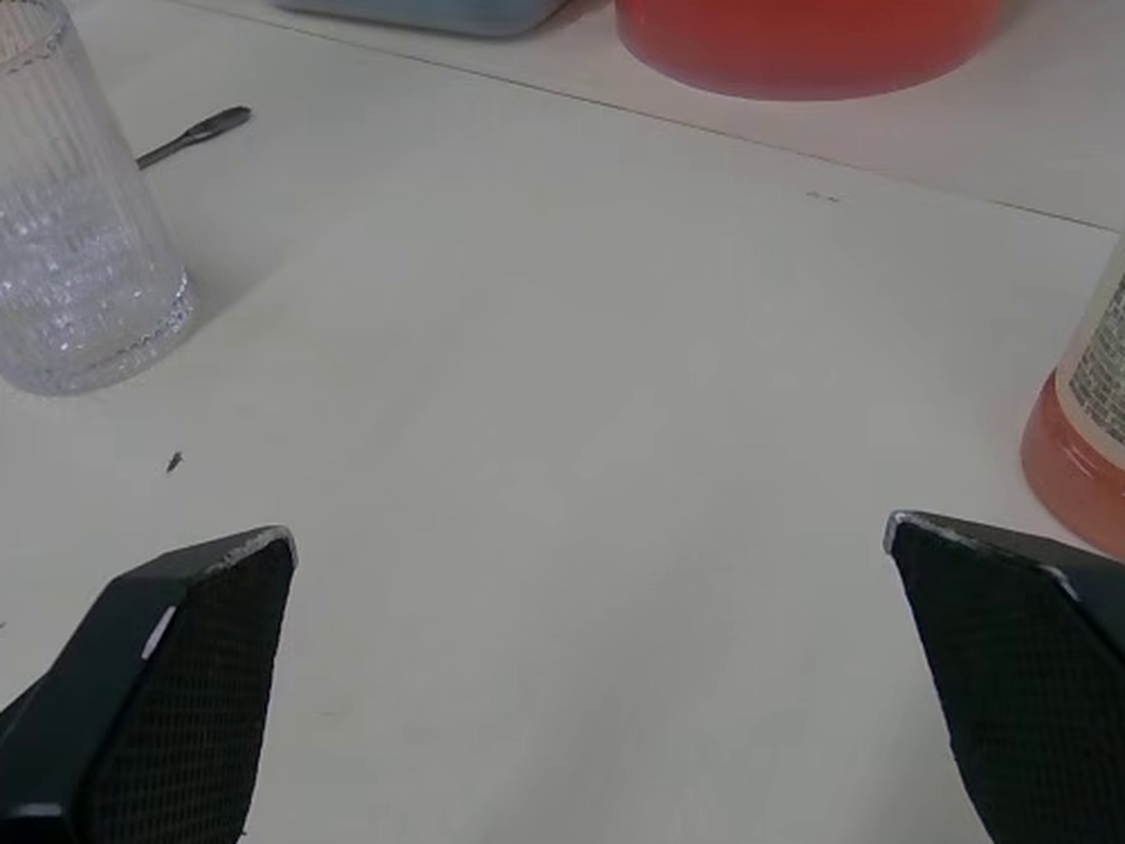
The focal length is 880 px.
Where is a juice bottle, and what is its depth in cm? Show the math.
Position in the image: (775, 48)
Edge pixels: (620, 28), (991, 28)
Span in pixels = 991 − 620 = 371 px
Actual span ≈ 14.5 cm
Distance from the camera = focal length × actual span / span in pixels = 880 × 14.5 / 371 = 34.4 cm
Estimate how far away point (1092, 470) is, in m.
0.193
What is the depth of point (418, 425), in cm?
24.5
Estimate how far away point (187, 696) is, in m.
0.071
